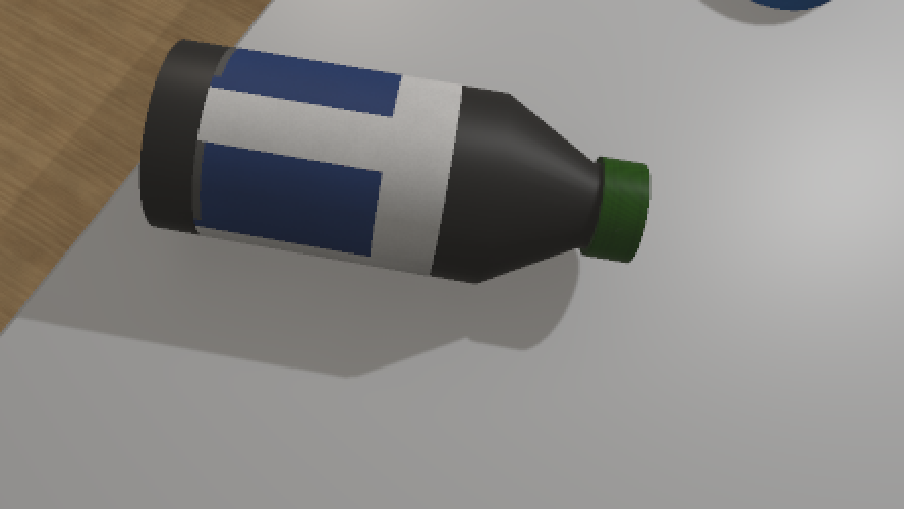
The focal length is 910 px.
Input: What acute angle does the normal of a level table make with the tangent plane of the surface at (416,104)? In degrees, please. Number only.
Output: 74
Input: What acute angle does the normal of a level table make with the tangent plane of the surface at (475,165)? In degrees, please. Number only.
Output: 74
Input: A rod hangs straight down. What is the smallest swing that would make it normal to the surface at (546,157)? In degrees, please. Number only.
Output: 30
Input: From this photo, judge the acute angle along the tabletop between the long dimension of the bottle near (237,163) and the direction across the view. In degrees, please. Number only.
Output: 8
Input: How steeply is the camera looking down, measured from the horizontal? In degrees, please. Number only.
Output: 67
